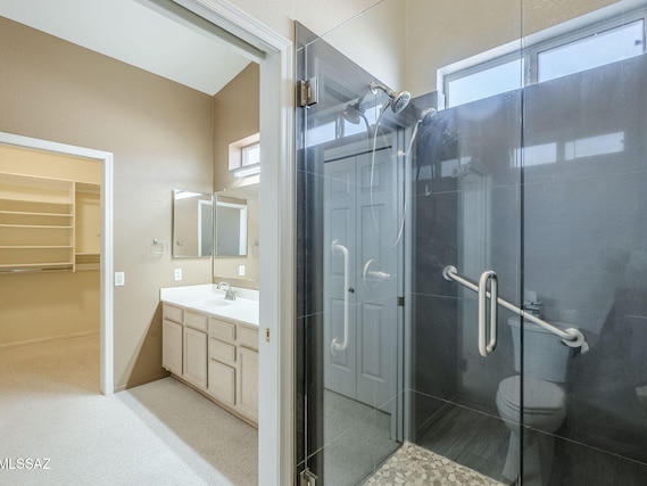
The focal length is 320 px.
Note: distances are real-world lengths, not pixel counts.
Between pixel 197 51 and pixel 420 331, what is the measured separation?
9.89 ft

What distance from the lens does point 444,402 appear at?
6.57 ft

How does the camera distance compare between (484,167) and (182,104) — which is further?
(182,104)

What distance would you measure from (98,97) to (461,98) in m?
2.95

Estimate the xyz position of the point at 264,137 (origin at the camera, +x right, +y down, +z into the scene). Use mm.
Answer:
(-264, -468, 1419)

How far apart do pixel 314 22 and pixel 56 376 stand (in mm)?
3876

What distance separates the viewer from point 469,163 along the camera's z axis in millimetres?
1873

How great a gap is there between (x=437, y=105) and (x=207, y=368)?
2559 millimetres

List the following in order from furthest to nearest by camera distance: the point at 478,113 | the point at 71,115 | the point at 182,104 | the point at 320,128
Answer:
the point at 182,104
the point at 71,115
the point at 478,113
the point at 320,128

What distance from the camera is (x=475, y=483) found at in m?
1.80

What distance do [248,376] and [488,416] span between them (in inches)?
60.0

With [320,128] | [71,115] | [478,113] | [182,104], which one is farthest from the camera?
[182,104]

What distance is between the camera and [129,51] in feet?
9.20

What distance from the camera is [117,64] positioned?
289 cm

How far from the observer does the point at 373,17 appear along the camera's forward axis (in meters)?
1.86

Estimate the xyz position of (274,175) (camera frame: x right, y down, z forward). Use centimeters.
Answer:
(-21, -29, 138)

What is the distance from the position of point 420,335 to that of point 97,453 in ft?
7.11

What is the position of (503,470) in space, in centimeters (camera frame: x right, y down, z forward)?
(98, 125, 179)

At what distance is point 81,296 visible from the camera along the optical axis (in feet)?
15.0

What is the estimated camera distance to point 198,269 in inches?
136

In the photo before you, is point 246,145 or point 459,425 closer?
point 459,425

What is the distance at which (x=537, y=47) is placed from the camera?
1.60m
